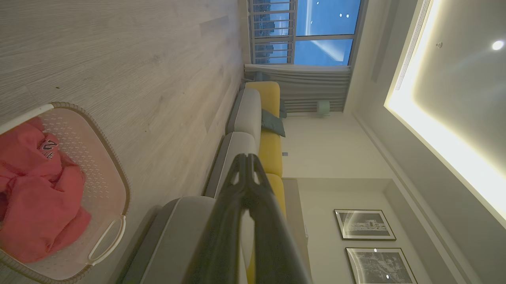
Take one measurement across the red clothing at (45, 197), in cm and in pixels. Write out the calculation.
True span ≈ 22.0 cm
Edge pixels: (45, 134), (45, 257)
Span in the image = 257 − 134 = 123 px
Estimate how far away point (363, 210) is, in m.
2.70
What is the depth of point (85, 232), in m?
0.42
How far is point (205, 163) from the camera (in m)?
1.52
